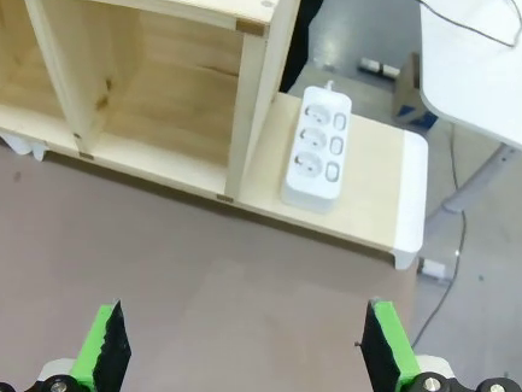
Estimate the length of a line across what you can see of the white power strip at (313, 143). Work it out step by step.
Actual span ≈ 6.7 cm
Edges: (294, 139), (345, 151)
Span in the image = √((345 − 294)² + (151 − 139)²) = 52 px
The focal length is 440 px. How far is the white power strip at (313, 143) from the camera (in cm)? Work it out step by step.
Distance from the camera = focal length × actual span / span in the image = 440 × 6.7 / 52 = 56.7 cm
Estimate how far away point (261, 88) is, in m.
0.363
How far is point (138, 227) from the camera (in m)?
0.570
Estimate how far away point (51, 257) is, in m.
0.539
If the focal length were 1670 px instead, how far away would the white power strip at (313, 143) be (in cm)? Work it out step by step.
Distance from the camera = focal length × actual span / span in the image = 1670 × 6.7 / 52 = 215.2 cm
